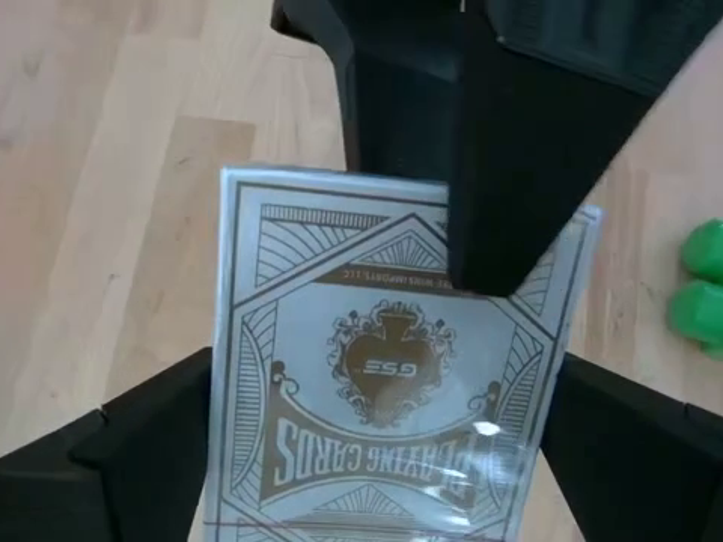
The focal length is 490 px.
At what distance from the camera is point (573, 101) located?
6.6 cm

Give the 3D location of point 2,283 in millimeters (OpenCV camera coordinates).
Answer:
(-195, 7, 248)

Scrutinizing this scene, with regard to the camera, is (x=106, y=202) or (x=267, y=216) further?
(x=106, y=202)

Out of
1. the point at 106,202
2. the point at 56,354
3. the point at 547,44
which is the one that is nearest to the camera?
the point at 547,44

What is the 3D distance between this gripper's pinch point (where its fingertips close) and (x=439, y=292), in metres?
0.031

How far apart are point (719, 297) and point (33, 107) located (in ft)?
1.225

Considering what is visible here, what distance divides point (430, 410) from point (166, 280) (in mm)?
198

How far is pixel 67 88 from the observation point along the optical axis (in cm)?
27.8

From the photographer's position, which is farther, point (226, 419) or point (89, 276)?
point (89, 276)

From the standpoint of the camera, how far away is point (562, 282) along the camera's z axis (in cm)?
8.8

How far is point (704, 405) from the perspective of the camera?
0.794 ft

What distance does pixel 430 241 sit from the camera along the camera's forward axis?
0.085 meters

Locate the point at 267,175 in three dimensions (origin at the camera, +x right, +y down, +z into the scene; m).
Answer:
(-0.016, -0.016, 0.080)

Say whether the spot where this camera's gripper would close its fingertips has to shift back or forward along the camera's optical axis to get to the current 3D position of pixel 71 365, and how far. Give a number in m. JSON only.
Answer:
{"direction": "forward", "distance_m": 0.129}

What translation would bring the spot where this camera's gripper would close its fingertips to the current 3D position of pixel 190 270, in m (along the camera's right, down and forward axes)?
(-0.092, -0.021, 0.143)

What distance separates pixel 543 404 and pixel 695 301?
18.5 cm

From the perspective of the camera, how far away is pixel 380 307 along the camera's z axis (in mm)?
86

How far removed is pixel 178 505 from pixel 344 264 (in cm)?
4.9

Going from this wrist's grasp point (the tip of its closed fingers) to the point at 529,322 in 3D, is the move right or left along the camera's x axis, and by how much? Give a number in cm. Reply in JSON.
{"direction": "right", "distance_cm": 2.8}

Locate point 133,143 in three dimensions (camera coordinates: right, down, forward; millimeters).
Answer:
(-131, -73, 270)

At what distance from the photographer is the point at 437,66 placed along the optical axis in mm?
120

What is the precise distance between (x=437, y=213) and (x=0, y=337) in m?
0.260

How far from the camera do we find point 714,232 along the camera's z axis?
0.791ft

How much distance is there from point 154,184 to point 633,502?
0.849ft

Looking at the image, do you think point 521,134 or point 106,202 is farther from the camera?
point 106,202

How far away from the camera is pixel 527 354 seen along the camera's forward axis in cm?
9.0

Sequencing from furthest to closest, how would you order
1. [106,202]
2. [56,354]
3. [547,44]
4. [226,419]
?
[106,202] > [56,354] > [226,419] > [547,44]
